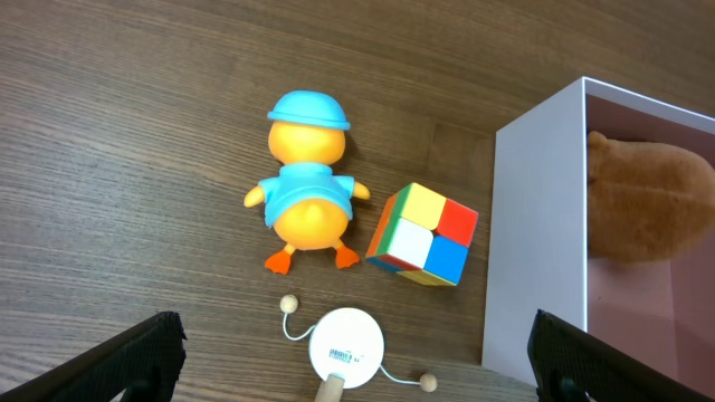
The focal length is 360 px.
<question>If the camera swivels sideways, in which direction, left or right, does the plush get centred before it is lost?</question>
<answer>Right</answer>
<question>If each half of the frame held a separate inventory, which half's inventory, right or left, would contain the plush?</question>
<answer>Right</answer>
